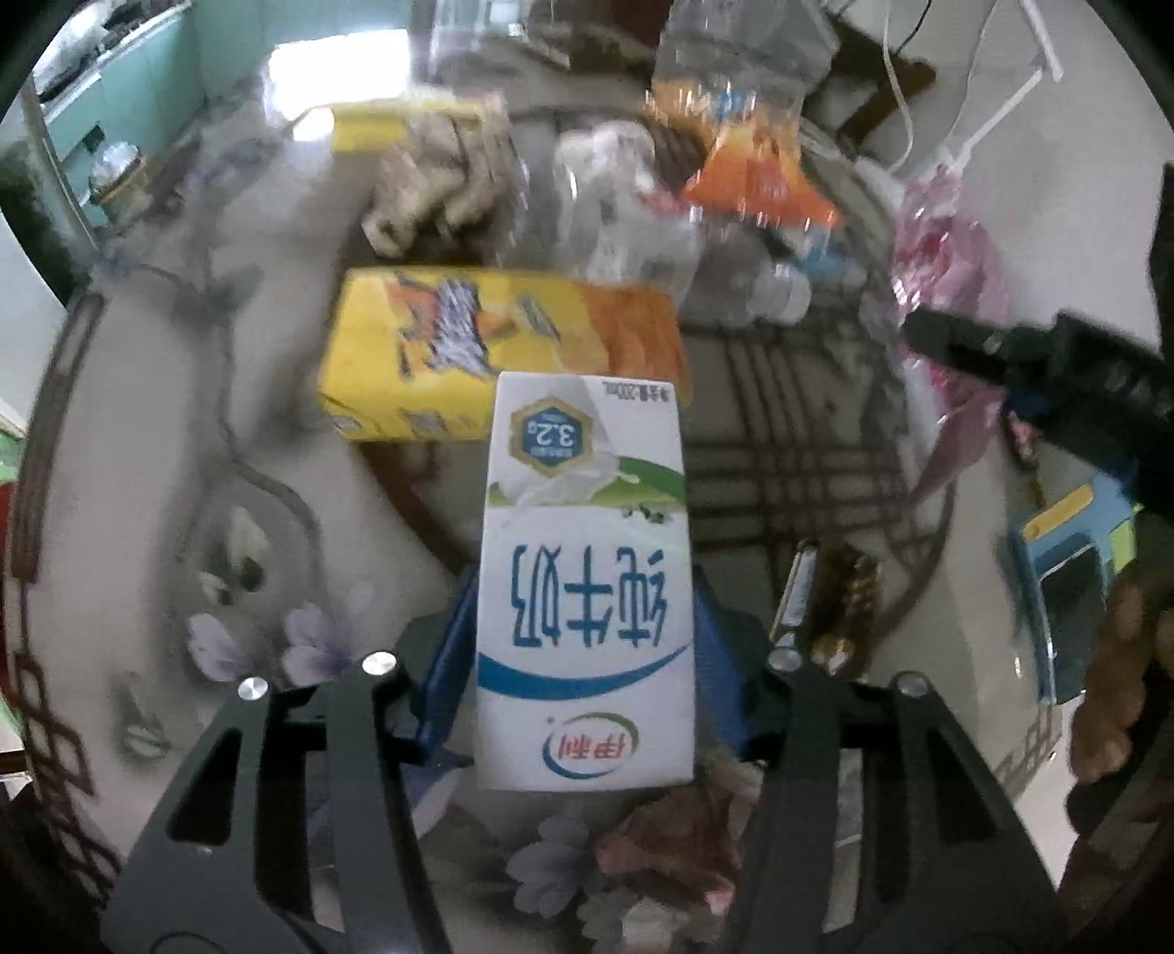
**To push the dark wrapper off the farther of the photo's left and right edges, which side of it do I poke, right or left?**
Right.

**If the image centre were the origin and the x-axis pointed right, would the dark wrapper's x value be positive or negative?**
Positive.

